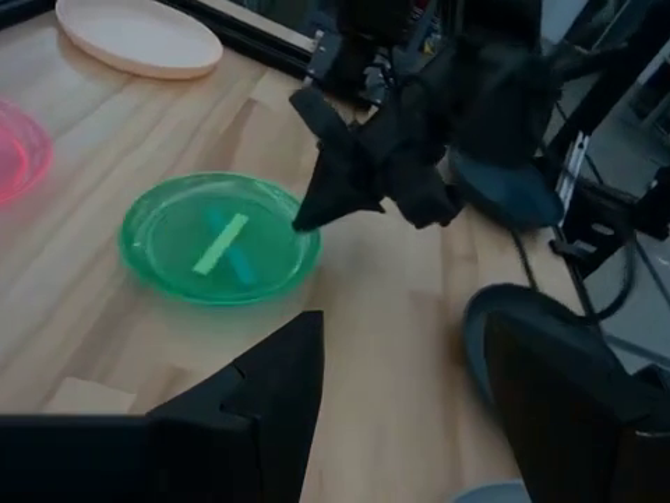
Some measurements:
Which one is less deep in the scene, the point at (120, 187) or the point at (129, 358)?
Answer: the point at (129, 358)
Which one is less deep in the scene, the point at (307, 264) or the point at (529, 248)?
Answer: the point at (307, 264)
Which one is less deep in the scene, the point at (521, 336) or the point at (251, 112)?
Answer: the point at (521, 336)
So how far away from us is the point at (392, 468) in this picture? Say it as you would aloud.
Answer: thirty-one centimetres
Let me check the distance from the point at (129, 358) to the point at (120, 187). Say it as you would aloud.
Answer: seventeen centimetres
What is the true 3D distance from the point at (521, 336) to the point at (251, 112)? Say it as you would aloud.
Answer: fifty-four centimetres
